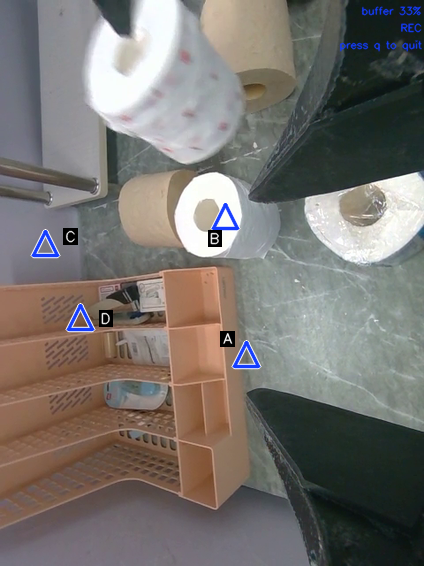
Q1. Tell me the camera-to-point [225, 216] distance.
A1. 416mm

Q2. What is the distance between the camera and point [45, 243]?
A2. 729mm

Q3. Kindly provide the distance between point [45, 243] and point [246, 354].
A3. 495mm

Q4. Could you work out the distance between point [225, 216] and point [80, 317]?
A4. 397mm

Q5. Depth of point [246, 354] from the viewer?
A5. 524mm

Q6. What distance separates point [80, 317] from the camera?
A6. 665mm

